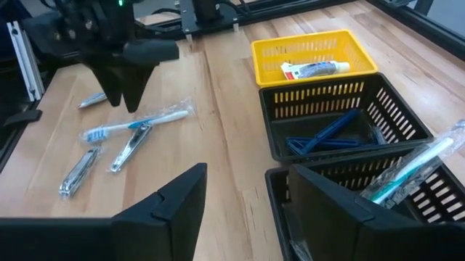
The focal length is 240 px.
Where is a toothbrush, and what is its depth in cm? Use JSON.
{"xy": [96, 135], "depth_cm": 35.3}
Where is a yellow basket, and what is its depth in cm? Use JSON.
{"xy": [333, 46], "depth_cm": 37.6}
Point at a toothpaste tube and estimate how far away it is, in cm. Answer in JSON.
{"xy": [325, 68], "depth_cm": 34.1}
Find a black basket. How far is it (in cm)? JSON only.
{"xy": [304, 106], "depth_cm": 31.9}
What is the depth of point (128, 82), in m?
0.297
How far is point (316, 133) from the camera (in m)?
0.308
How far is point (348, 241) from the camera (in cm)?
6.3
